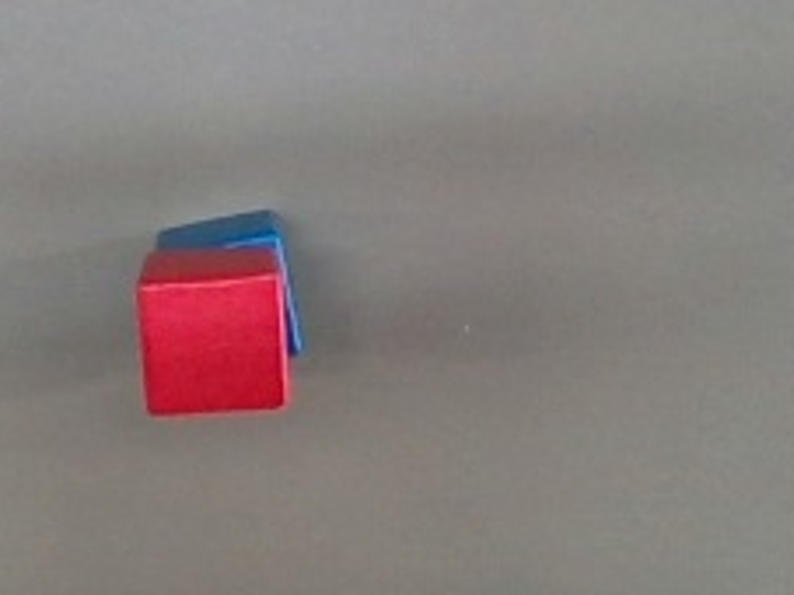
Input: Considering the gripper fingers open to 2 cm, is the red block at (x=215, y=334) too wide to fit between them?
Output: Yes.
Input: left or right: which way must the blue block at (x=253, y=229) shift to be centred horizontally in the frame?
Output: Right.
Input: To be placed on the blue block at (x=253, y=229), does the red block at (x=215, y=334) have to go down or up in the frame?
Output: Up.
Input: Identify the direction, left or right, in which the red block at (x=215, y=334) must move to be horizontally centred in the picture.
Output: Right.
